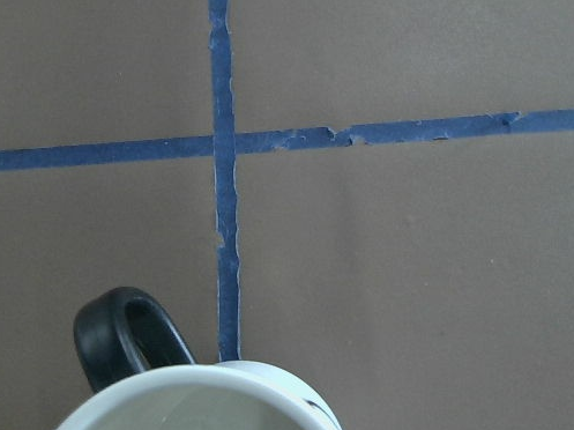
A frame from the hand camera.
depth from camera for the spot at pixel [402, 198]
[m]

0.234 m.

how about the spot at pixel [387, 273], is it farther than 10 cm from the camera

Yep.

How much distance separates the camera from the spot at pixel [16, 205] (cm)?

24.7 cm.

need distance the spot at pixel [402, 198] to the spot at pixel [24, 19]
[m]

0.202 m.

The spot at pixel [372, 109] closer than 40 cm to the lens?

Yep.

